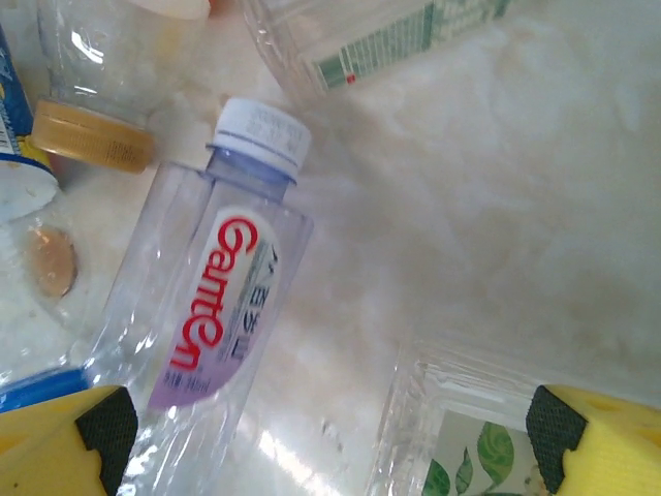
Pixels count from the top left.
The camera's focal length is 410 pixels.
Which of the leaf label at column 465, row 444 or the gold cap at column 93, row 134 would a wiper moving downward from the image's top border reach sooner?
The gold cap

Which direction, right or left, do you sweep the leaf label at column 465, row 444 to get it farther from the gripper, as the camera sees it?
Right

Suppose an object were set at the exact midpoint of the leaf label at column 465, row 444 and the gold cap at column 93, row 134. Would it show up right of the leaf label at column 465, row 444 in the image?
No

